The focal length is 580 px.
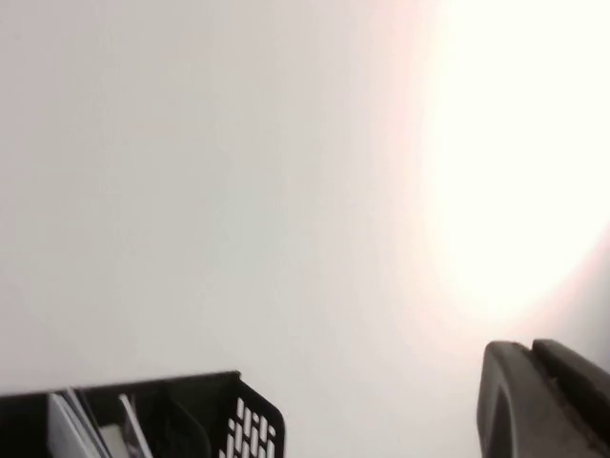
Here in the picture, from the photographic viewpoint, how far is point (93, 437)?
0.428 meters

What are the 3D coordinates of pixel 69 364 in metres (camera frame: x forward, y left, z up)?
(0.487, 0.198, -0.107)

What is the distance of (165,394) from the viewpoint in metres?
0.534

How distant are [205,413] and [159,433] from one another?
54 mm

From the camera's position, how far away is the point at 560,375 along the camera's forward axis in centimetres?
9.8

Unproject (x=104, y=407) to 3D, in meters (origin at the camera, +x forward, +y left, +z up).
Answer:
(0.489, 0.170, -0.144)

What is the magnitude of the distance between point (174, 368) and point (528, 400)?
50.0 centimetres

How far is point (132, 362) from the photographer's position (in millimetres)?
523

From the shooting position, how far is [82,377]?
0.498 meters

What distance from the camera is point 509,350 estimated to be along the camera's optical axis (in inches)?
4.24

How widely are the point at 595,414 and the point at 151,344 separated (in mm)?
483

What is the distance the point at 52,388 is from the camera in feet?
1.586

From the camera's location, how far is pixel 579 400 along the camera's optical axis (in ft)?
0.302

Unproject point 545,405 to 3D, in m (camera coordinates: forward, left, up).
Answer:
(0.087, -0.036, -0.025)

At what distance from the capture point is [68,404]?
1.510 ft
